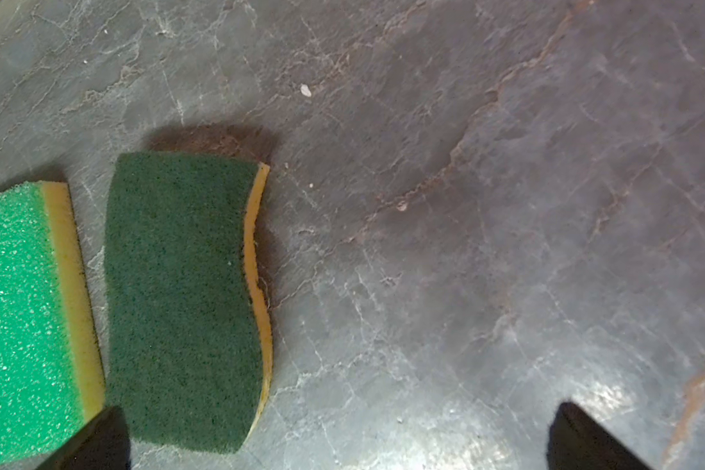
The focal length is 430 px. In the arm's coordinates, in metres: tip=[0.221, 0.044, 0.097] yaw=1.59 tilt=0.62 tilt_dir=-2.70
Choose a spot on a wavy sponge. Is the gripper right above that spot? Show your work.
Wavy sponge: pixel (184, 299)
Where the gripper would land: (387, 337)
Error right in the picture ≈ -0.077 m
Error up in the picture ≈ 0.015 m
Picture right, in the arm's axes = (cos(yaw), sin(yaw)) = (cos(1.59), sin(1.59)) = (-0.019, 1.000)
Picture up, in the arm's axes = (-sin(yaw), cos(yaw)) = (-1.000, -0.019)
Move = error right · picture right + error up · picture up = -0.077 · (-0.019, 1.000) + 0.015 · (-1.000, -0.019) = (-0.014, -0.077) m
Target = tip + move = (0.221, 0.044) + (-0.014, -0.077) = (0.207, -0.033) m
Distance to move = √((-0.014)² + (-0.077)²) = 0.078 m
Lined up (within 0.02 m)? 0.078 ≥ 0.02, so no
